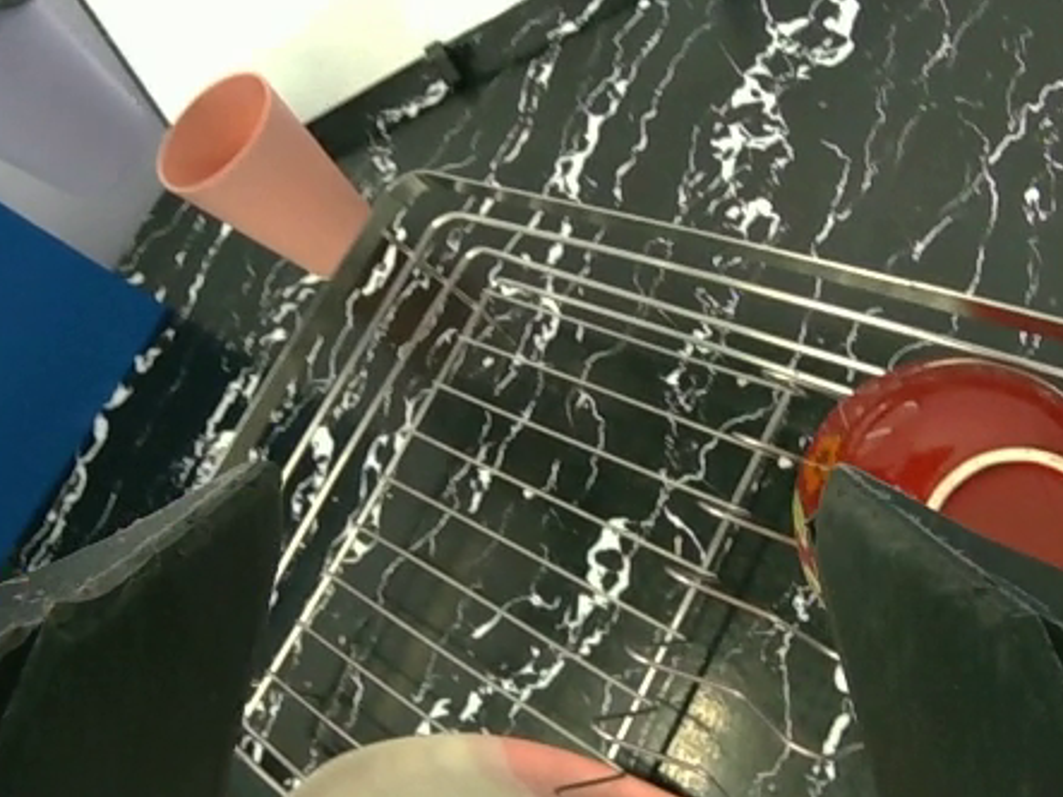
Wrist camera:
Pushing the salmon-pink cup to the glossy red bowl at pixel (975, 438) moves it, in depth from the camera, closer
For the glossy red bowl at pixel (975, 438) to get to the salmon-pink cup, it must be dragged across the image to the left.
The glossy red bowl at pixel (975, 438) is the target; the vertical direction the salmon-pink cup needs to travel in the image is down.
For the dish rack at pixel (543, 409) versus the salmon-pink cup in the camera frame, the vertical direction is down.
